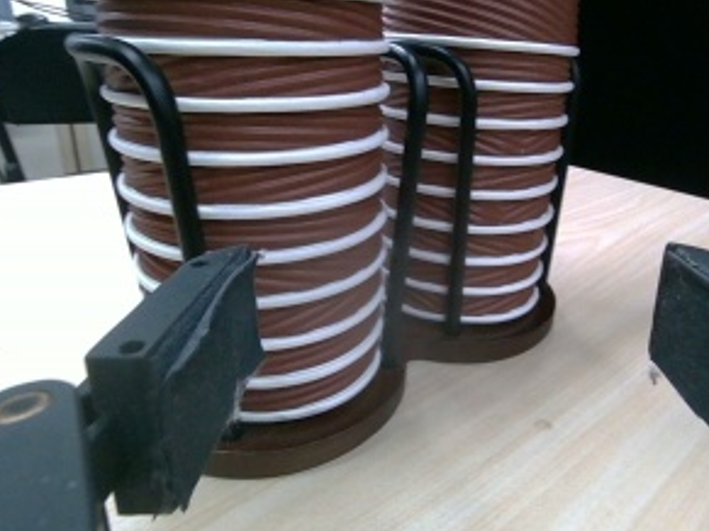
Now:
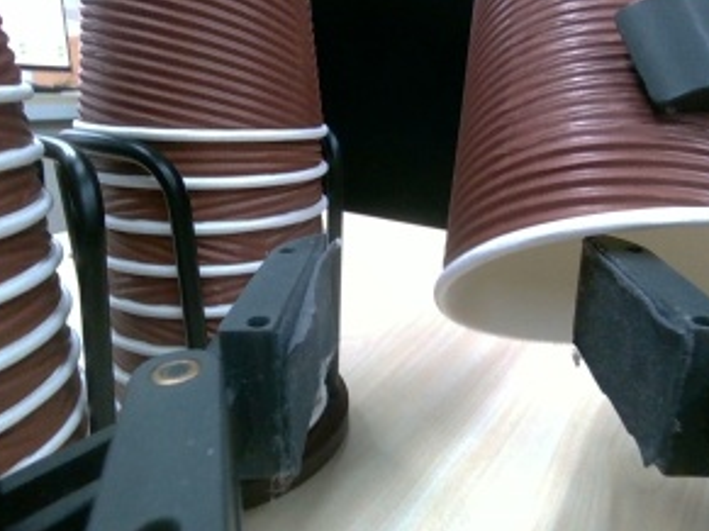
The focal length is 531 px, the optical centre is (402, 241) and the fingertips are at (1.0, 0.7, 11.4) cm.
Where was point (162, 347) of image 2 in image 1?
[429, 219]
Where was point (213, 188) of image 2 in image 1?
[490, 90]
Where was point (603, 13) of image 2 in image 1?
out of view
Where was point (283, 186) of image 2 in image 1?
[542, 94]
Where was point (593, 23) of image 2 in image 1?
out of view
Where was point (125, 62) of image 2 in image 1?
out of view
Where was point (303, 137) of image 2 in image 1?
[563, 52]
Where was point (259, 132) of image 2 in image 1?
[531, 45]
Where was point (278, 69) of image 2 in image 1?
out of view
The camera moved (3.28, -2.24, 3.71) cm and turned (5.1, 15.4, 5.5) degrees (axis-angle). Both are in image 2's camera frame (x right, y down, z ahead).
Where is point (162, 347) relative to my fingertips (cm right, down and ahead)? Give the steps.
Match in image 1: (429, 219)
Lens distortion: small
Without the rotation = (429, 219) rotated by (-5.1, -15.4, -5.5) degrees = (285, 271)
Disparity in x = 285 − 162 = 123 px
Pixels from centre = 285 − 402 = -117 px
Depth = (focal length × move right − pixels from centre × move ahead) ÷ disparity = (531 × 3.28 − (-117) × 3.71) ÷ 123 = (1741.68 − (-434.07)) ÷ 123 = 2175.75 ÷ 123 = 17.7 cm
Right of the camera = (x − centre x) × depth ÷ focal length = (162 − 402) × 17.7 ÷ 531 = -8.0 cm
Down from the camera = (y − centre y) × depth ÷ focal length = (347 − 241) × 17.7 ÷ 531 = 3.5 cm
From the fingertips = (right, down, depth) − fingertips = (-8.0, 3.5, 17.7) − (1.0, 0.7, 11.4) = (-9.0, 2.8, 6.3) cm
Between the fingers? no
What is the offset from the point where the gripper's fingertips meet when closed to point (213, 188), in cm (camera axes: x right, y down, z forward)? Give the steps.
Match in image 1: (490, 90)
Lens distortion: small
Without the rotation = (490, 90) rotated by (-5.1, -15.4, -5.5) degrees = (334, 140)
Disparity in x = 334 − 213 = 121 px
Pixels from centre = 334 − 402 = -68 px
Depth = (focal length × move right − pixels from centre × move ahead) ÷ disparity = (531 × 3.28 − (-68) × 3.71) ÷ 121 = (1741.68 − (-252.28)) ÷ 121 = 1993.96 ÷ 121 = 16.5 cm
Right of the camera = (x − centre x) × depth ÷ focal length = (213 − 402) × 16.5 ÷ 531 = -5.9 cm
Down from the camera = (y − centre y) × depth ÷ focal length = (188 − 241) × 16.5 ÷ 531 = -1.6 cm
From the fingertips = (right, down, depth) − fingertips = (-5.9, -1.6, 16.5) − (1.0, 0.7, 11.4) = (-6.9, -2.3, 5.1) cm
Between the fingers? no
